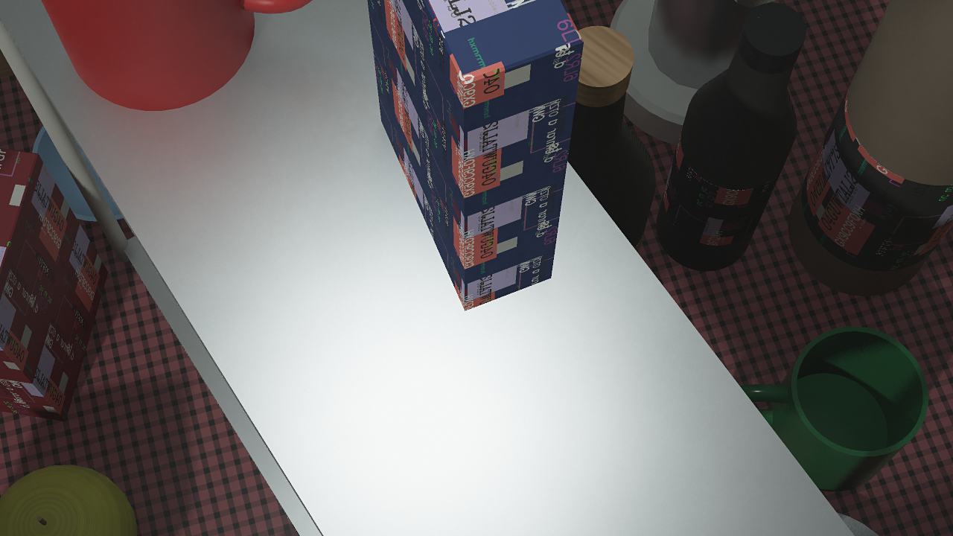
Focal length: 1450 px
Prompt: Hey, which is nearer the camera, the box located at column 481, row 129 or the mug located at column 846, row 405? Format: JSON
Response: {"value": "box"}

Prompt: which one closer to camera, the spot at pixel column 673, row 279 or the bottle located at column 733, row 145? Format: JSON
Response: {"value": "bottle located at column 733, row 145"}

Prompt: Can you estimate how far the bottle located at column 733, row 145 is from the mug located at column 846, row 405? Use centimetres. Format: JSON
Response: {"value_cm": 19.7}

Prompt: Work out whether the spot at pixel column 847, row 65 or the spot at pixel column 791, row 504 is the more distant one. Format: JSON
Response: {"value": "spot at pixel column 847, row 65"}

